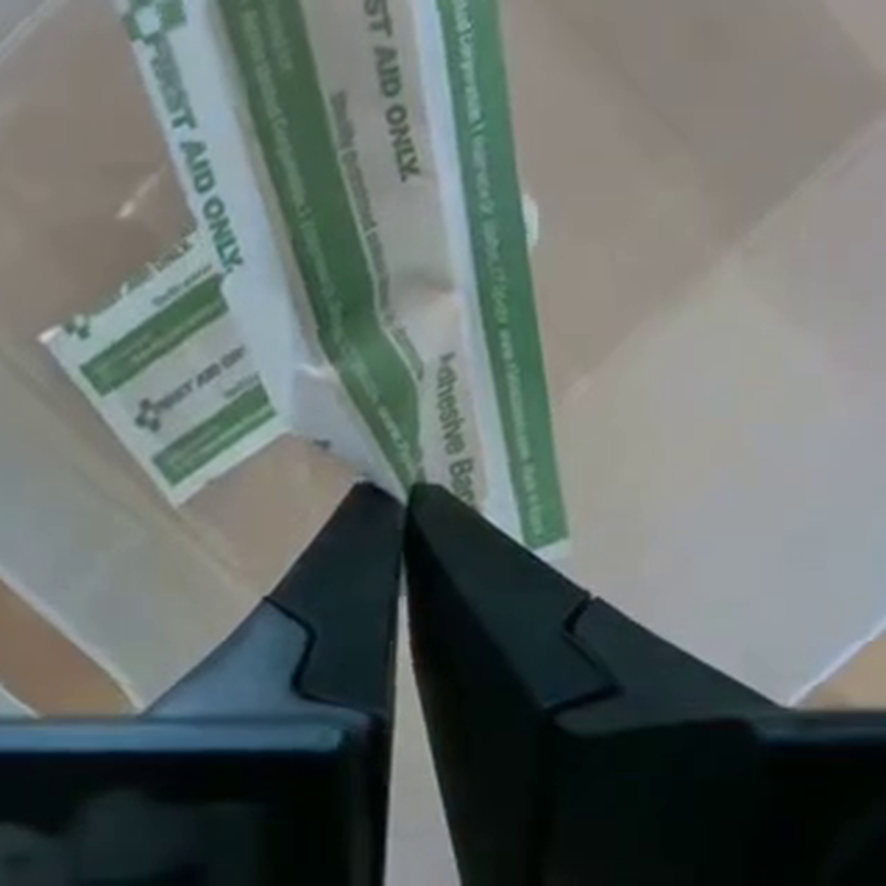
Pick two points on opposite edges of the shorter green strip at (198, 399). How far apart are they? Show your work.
Physical size ≈ 3.9 cm
Opposite edges: (122, 287), (241, 462)
Apparent size = √((241 - 122)² + (462 - 287)²) = 212 px
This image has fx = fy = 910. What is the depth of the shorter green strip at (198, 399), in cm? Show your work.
Distance = focal length · physical size / apparent size = 910 · 3.9 / 212 = 16.7 cm
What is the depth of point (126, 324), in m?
0.164
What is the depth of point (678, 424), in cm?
18.1
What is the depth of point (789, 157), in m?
0.171
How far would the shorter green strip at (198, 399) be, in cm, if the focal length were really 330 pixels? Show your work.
Distance = focal length · physical size / apparent size = 330 · 3.9 / 212 = 6.1 cm
